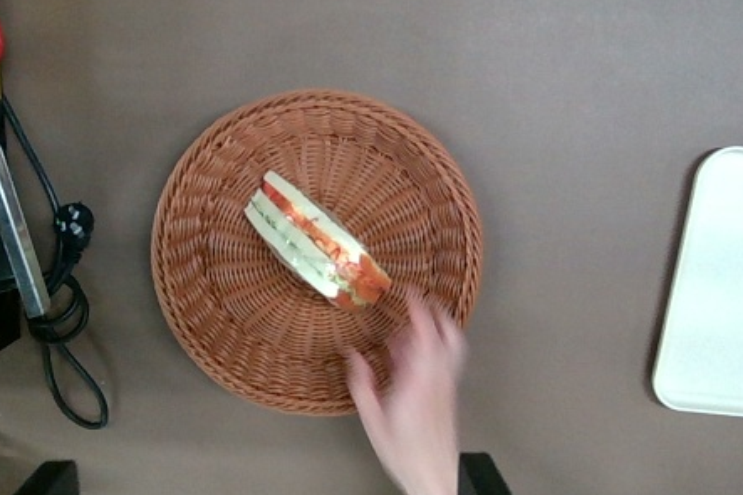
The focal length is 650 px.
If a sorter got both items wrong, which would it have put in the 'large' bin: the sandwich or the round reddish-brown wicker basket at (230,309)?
The sandwich
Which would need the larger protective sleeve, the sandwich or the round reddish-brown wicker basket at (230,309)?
The round reddish-brown wicker basket
